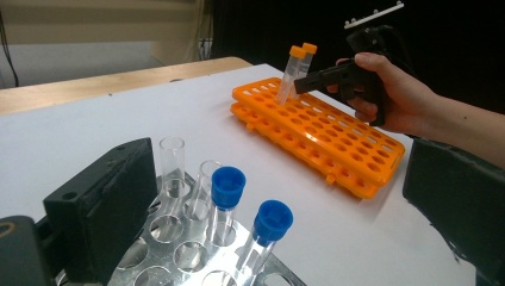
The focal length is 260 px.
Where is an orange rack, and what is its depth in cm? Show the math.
Position in the image: (342, 147)
Edge pixels: (233, 93), (391, 176)
Size in the image = √((391 - 233)² + (176 - 93)²) = 178 px
Physical size ≈ 23.7 cm
Depth = focal length × physical size / size in the image = 260 × 23.7 / 178 = 34.6 cm
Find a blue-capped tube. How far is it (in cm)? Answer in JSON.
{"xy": [229, 178], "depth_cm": 12.9}
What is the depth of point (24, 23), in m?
1.148
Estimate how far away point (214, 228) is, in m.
0.160
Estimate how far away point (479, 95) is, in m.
0.815
